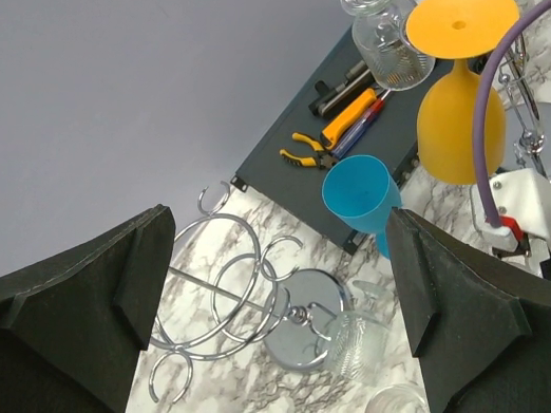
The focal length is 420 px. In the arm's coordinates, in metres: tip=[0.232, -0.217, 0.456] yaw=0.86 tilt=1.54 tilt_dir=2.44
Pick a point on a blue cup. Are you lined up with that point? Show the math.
Blue cup: pixel (361, 193)
Spot straight below the gripper: (485, 397)
Gap right in the picture ~ -0.076 m
Gap up in the picture ~ 0.230 m
Picture right, in the arm's axes = (cos(yaw), sin(yaw)) = (cos(0.86), sin(0.86)) = (0.652, 0.758)
Picture up, in the arm's axes = (-sin(yaw), cos(yaw)) = (-0.758, 0.652)
Move = gap right * picture right + gap up * picture up = -0.076 * (0.652, 0.758) + 0.230 * (-0.758, 0.652) = (-0.224, 0.092) m
Target = tip + move = (0.232, -0.217) + (-0.224, 0.092) = (0.008, -0.125) m
Distance to move = sqrt((-0.224)**2 + 0.092**2) = 0.242 m
Lined up (within 0.02 m)? 0.242 >= 0.02, so no
